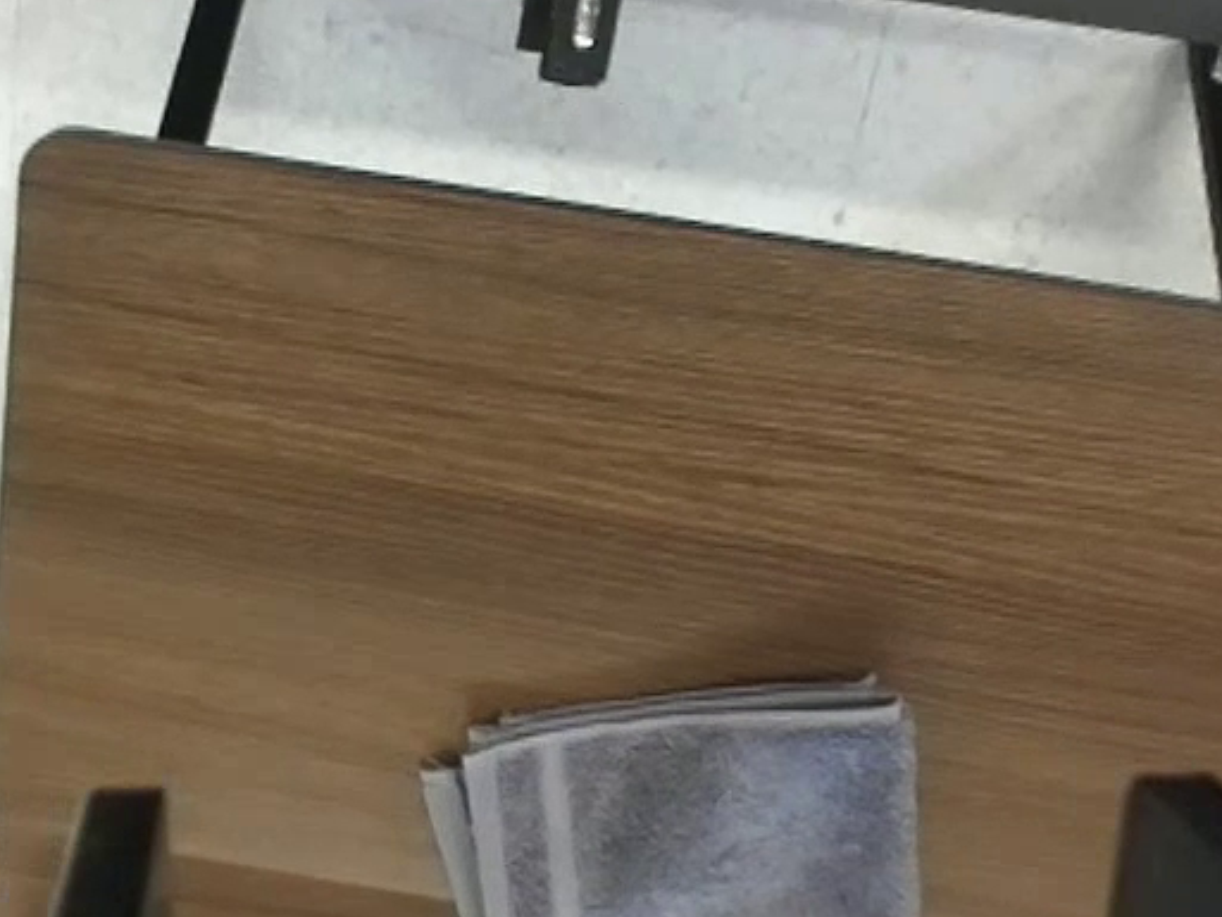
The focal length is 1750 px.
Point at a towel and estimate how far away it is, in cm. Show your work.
Position in the image: (675, 830)
Edges: (460, 913), (913, 869)
Apparent size = sqrt((913 - 460)^2 + (913 - 869)^2) = 455 px
True size ≈ 18.2 cm
Distance = focal length * true size / apparent size = 1750 * 18.2 / 455 = 70.0 cm
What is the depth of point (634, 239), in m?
0.609
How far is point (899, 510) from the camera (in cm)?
64.0
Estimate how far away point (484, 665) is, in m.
0.683
